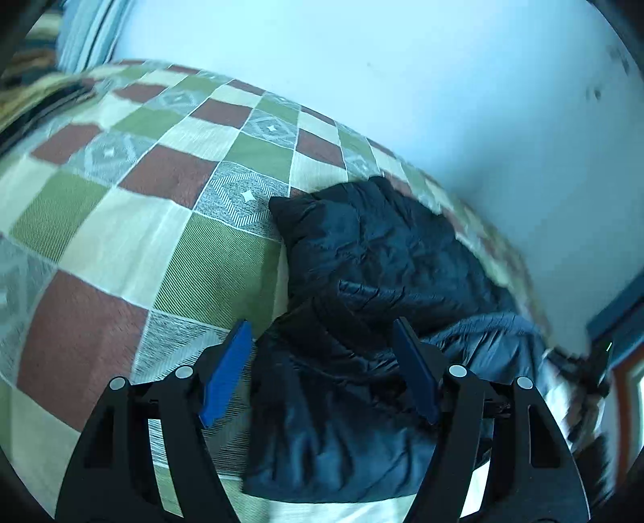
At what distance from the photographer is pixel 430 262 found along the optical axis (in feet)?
1.03

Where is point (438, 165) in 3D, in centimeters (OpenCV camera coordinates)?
(39.0, -31.7, 72.6)

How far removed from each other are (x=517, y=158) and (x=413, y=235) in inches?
30.49

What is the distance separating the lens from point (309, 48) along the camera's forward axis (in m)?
0.48

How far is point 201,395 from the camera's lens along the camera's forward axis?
0.210 ft

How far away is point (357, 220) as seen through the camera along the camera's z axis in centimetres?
28.7

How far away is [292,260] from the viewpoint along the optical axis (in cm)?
22.3

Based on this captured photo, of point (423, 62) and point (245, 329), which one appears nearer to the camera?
point (245, 329)

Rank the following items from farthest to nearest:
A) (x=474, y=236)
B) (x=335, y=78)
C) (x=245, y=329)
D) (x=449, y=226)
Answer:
(x=474, y=236) → (x=335, y=78) → (x=449, y=226) → (x=245, y=329)

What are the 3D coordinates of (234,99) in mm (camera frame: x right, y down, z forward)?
(-188, -342, 424)

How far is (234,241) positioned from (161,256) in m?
0.07

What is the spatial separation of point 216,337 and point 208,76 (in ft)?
2.13

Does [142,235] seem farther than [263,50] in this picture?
No

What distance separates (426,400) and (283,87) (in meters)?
0.73

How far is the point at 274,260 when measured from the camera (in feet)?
0.79

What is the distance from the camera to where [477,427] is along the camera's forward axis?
0.05 meters

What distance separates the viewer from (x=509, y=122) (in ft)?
1.88

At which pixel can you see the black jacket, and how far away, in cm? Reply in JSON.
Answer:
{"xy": [378, 258], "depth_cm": 26.8}
